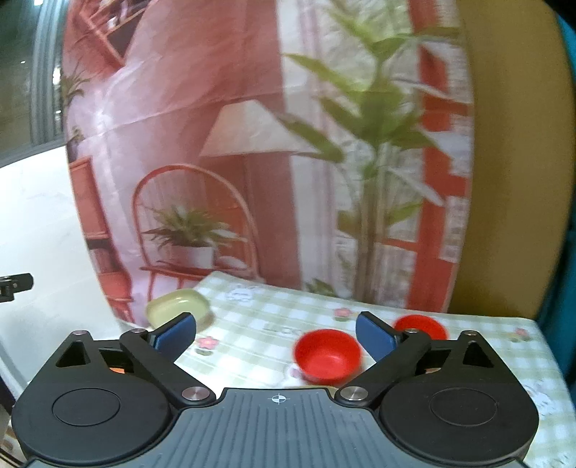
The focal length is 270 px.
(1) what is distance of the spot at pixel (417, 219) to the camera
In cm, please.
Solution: 54.4cm, roughly.
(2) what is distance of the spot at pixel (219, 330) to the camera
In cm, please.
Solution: 57.2cm, roughly.
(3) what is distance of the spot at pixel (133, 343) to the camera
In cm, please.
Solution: 7.5cm, roughly.
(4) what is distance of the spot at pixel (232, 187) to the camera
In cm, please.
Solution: 64.2cm, roughly.
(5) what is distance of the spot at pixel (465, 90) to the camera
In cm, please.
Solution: 36.8cm, roughly.
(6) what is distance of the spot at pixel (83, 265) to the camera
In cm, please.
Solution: 93.3cm, roughly.
